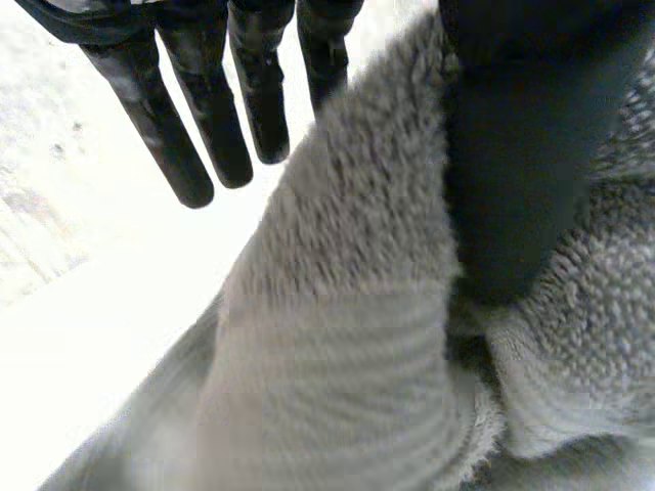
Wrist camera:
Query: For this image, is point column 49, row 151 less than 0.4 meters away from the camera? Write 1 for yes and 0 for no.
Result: 0
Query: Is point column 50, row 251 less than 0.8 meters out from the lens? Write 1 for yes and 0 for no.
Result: 1
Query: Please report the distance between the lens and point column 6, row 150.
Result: around 0.503 meters
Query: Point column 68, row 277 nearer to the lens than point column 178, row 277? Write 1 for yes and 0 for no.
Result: 0
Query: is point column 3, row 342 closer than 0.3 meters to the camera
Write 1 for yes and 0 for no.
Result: 0
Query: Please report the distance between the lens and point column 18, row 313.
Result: around 0.475 meters
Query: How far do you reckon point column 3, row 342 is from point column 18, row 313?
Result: around 0.081 meters
